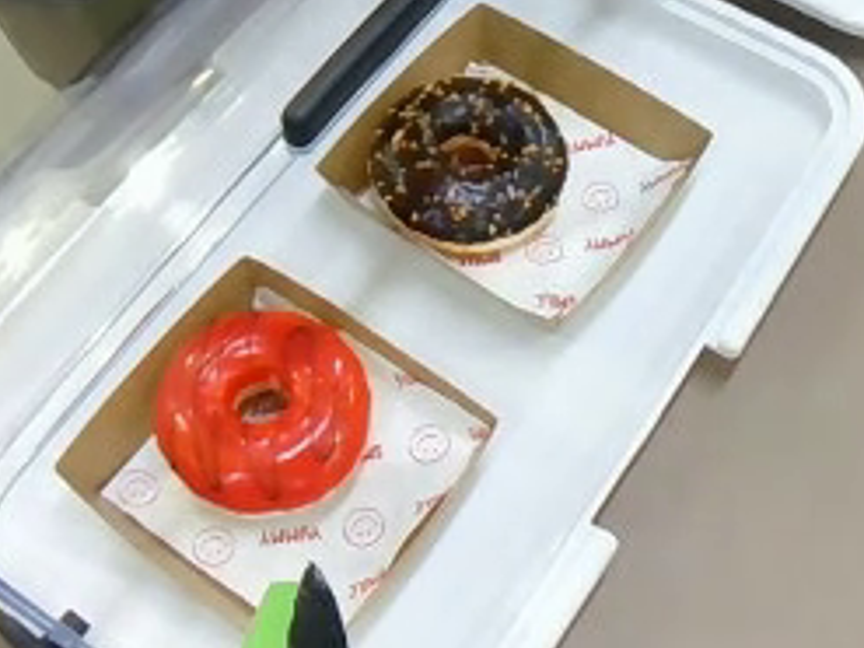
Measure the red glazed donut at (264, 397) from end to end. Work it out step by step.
Physical size ≈ 9.0 cm
Edge pixels: (155, 413), (369, 413)
Apparent size = 369 - 155 = 214 px
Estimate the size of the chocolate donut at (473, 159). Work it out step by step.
Physical size ≈ 9.2 cm
Edge pixels: (384, 120), (553, 205)
Apparent size = √((553 - 384)² + (205 - 120)²) = 189 px
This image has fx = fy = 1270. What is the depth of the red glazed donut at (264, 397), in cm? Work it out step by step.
Distance = focal length · physical size / apparent size = 1270 · 9.0 / 214 = 53.4 cm
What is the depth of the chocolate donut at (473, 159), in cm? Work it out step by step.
Distance = focal length · physical size / apparent size = 1270 · 9.2 / 189 = 61.8 cm
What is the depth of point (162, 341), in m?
0.537
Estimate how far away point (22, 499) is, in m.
0.500
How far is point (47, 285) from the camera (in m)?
0.549
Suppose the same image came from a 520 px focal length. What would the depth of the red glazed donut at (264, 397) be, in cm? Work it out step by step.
Distance = focal length · physical size / apparent size = 520 · 9.0 / 214 = 21.9 cm
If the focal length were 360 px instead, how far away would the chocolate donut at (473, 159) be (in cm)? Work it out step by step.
Distance = focal length · physical size / apparent size = 360 · 9.2 / 189 = 17.5 cm
